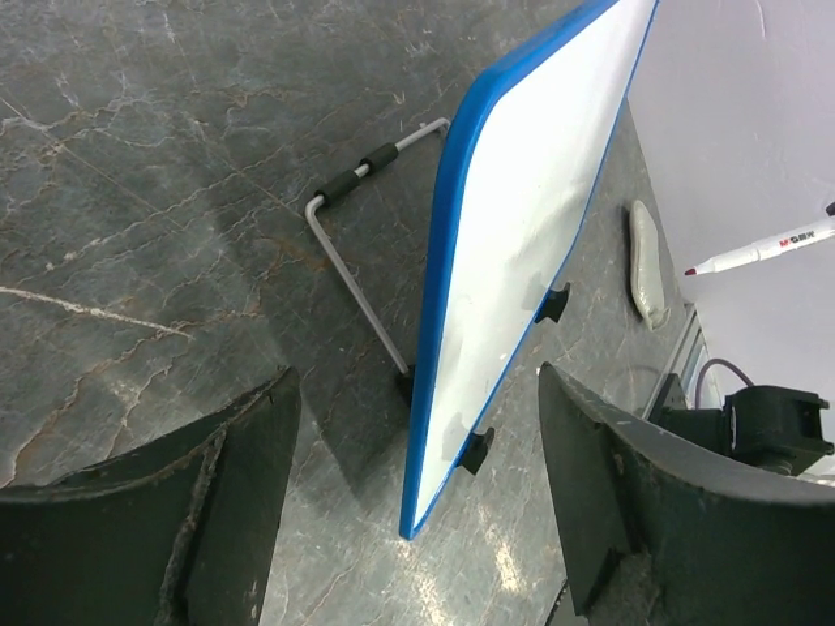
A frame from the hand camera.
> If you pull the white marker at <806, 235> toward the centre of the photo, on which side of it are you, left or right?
left
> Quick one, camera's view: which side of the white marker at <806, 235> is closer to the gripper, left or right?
left
